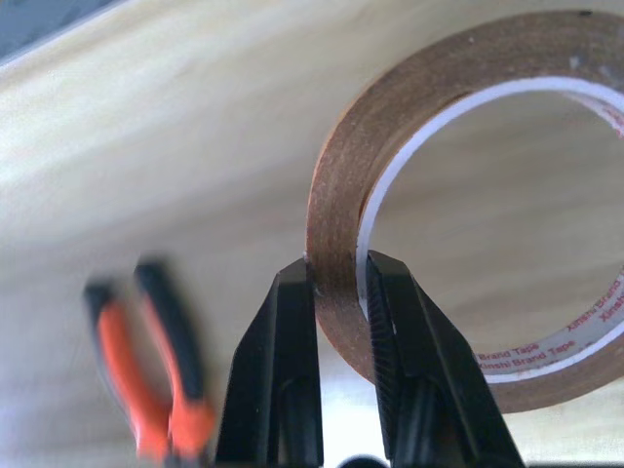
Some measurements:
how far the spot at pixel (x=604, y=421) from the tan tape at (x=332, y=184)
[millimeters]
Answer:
Somewhere around 150 millimeters.
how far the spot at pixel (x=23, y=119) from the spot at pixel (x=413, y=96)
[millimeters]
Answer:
Somewhere around 210 millimeters.
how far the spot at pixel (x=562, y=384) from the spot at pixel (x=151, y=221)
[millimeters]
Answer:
Somewhere around 177 millimeters.
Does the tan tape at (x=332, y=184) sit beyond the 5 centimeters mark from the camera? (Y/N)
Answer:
Y
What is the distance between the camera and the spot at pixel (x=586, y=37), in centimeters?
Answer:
Roughly 8.0 centimeters from the viewpoint.
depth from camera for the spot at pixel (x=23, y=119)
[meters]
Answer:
Somewhere near 0.198 meters.
